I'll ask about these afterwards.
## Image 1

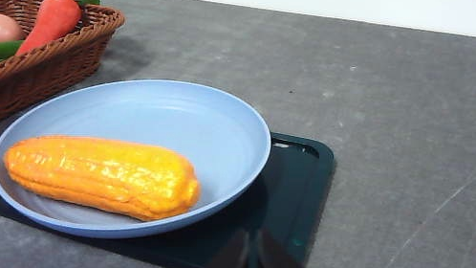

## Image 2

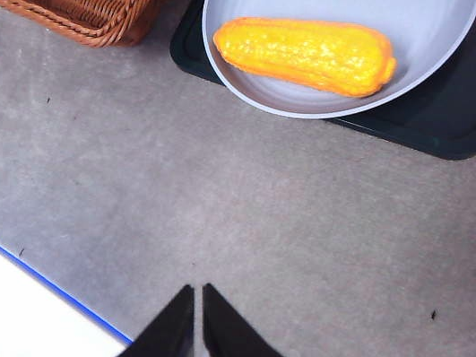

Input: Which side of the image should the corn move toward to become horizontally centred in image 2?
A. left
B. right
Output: A
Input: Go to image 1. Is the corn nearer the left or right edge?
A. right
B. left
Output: B
